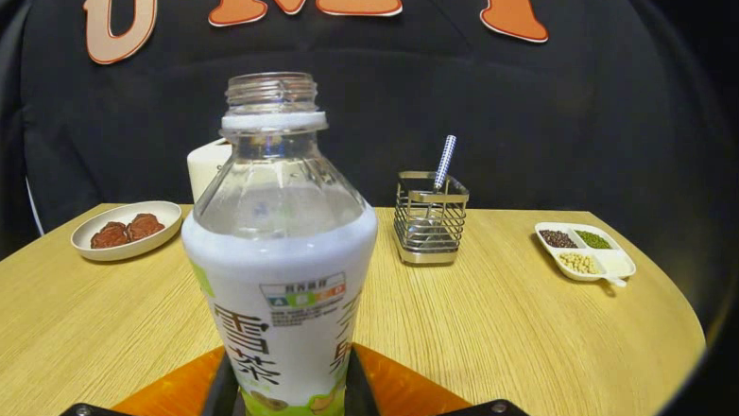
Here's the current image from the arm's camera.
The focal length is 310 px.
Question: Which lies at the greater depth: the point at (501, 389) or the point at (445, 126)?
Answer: The point at (445, 126), by depth.

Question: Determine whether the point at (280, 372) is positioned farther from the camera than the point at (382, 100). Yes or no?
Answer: no

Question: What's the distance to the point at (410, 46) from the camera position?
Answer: Roughly 45.5 centimetres from the viewpoint.

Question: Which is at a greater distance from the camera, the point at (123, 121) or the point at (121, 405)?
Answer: The point at (123, 121) is further away.

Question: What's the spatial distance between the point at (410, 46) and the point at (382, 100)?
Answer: Roughly 12.3 centimetres.

